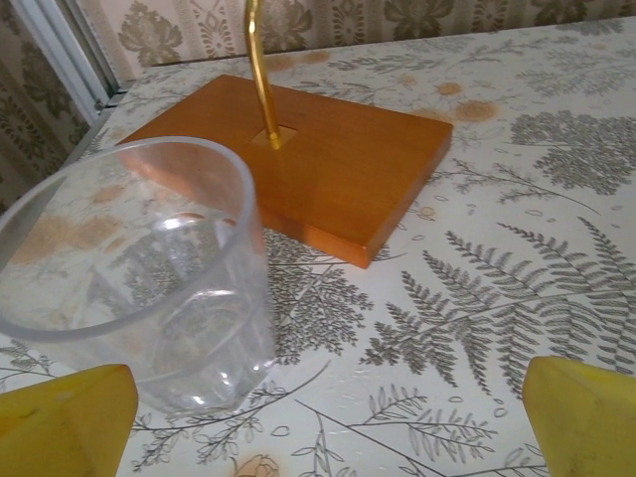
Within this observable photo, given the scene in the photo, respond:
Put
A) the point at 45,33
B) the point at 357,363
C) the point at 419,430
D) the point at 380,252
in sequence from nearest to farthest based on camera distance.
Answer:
the point at 419,430 → the point at 357,363 → the point at 380,252 → the point at 45,33

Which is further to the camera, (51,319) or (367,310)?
(367,310)

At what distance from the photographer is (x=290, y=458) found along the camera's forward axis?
14.9 centimetres

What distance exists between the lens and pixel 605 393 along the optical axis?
0.227 ft

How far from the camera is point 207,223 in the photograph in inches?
6.47

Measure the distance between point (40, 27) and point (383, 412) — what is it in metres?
0.462

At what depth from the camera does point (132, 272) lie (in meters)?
0.165

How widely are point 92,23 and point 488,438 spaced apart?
49.9cm

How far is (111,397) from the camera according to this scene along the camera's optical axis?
8.6 centimetres

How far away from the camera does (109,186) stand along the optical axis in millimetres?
145

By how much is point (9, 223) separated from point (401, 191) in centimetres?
18.0

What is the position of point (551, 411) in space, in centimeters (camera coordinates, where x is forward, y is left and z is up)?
(8.3, -5.0, -3.7)

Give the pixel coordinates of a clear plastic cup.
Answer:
(139, 288)

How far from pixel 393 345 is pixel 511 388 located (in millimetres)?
50

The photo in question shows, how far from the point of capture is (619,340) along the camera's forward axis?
0.164 m

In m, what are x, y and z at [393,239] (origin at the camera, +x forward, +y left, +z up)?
(0.217, -0.040, 0.000)

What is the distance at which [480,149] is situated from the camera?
0.855ft

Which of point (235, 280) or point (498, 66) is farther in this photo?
point (498, 66)
